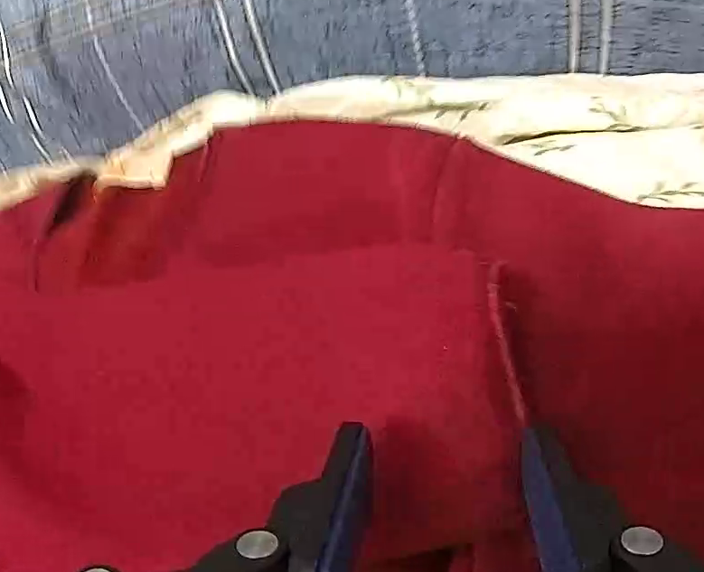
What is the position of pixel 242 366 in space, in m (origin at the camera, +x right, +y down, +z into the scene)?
(-0.031, 0.022, 0.155)

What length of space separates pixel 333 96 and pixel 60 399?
0.548ft

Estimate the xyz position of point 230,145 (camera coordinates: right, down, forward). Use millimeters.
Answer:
(-52, -59, 228)

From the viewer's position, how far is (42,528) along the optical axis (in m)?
0.141

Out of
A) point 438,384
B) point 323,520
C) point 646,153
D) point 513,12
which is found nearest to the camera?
point 323,520

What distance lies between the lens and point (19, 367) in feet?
0.623

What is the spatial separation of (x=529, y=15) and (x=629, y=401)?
0.570ft

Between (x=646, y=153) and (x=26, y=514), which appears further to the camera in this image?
(x=646, y=153)

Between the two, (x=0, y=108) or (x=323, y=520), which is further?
(x=0, y=108)

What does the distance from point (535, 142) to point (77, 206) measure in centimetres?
22.0

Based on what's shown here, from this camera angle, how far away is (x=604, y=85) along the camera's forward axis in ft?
0.702

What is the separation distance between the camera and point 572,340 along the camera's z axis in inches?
5.23

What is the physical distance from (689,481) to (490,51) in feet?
0.641

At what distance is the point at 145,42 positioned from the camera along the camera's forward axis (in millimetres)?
243

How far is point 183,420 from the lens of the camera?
152 mm

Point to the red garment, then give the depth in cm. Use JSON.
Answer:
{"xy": [248, 361], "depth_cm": 15.5}

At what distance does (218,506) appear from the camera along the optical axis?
5.28 inches

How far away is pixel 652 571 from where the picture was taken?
0.062 meters
